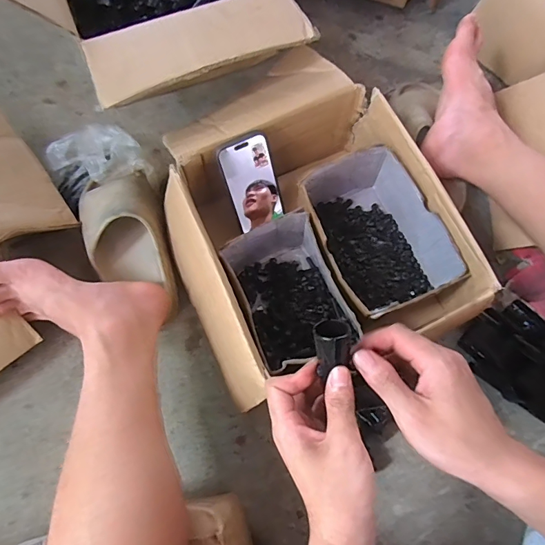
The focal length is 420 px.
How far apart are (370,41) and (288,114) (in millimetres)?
328

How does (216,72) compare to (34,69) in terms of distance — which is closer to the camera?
(216,72)

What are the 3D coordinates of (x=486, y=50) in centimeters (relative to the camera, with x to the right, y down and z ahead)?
(37.8, -39.3, 73.6)

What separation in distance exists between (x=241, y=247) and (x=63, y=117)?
1.389ft

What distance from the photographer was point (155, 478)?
385 mm

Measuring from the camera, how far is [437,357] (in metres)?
0.319

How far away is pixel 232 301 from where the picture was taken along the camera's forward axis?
467mm

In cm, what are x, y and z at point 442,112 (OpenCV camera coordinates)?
(25.1, -23.7, 61.3)

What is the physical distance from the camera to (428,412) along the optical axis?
1.010 ft

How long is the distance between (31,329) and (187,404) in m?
0.223

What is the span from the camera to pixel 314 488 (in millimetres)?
303

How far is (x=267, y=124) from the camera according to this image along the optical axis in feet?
1.796

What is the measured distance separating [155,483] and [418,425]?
0.242 meters

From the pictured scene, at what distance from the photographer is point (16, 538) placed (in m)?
0.515

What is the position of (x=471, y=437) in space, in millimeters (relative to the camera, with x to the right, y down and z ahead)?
(142, 118, 297)

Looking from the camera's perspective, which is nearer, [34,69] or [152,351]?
[152,351]

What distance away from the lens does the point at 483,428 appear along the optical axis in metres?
0.300

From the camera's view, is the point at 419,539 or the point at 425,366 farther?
the point at 419,539

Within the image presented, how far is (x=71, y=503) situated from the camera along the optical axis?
37.1 centimetres

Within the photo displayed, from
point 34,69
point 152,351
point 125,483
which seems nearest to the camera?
point 125,483

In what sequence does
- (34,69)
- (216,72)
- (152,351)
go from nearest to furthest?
(152,351), (216,72), (34,69)

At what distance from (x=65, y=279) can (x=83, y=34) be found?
1.564ft

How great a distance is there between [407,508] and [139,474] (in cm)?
34.5
